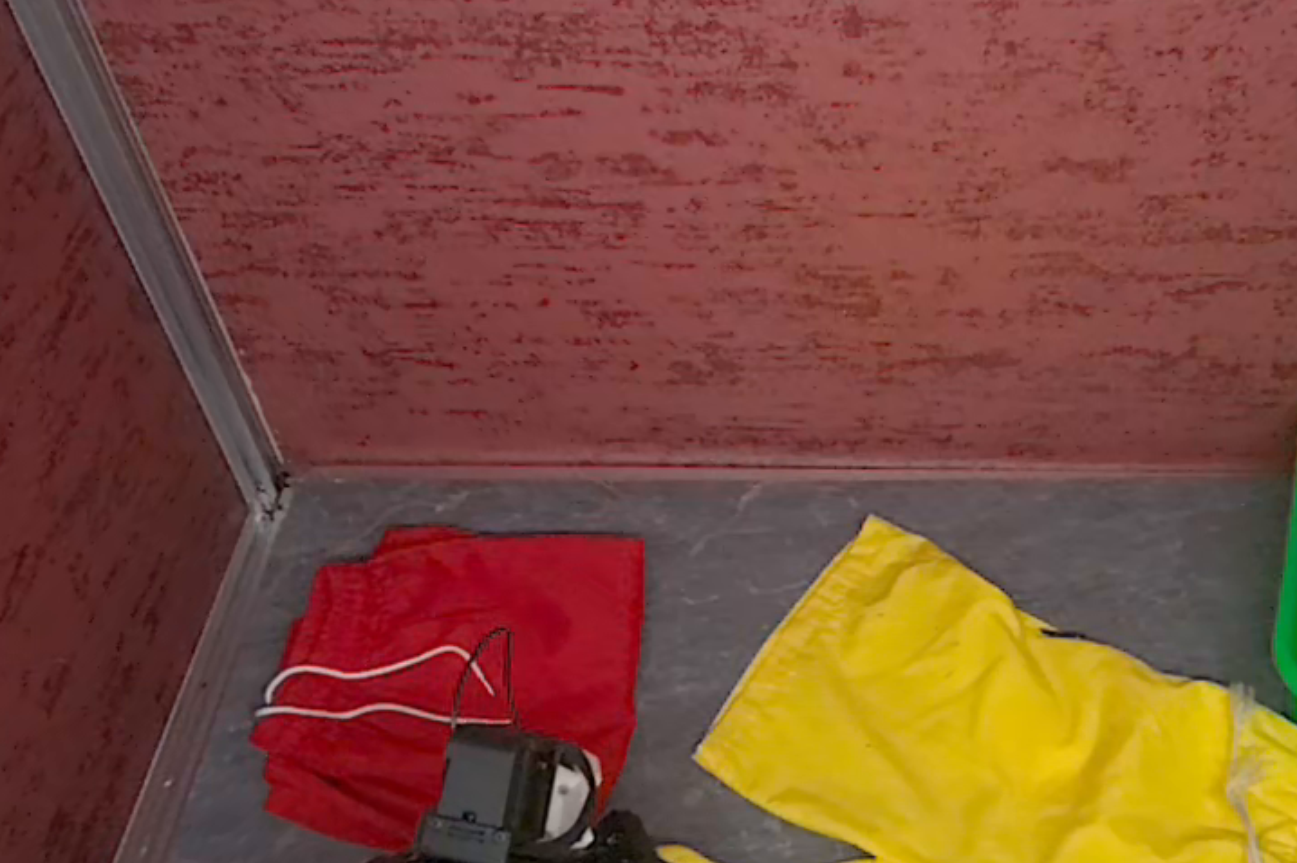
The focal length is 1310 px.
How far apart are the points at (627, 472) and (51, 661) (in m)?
0.514
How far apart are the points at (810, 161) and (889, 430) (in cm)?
30.0
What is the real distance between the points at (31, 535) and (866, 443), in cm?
68.8
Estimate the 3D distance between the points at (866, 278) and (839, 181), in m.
0.094
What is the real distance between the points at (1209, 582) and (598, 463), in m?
0.584
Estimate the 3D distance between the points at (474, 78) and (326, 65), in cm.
10.9
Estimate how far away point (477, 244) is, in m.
1.072
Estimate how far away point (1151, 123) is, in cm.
98.7
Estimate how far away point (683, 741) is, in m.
1.031
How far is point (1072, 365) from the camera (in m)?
1.167
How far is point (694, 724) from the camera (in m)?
1.058
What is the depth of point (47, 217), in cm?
94.5
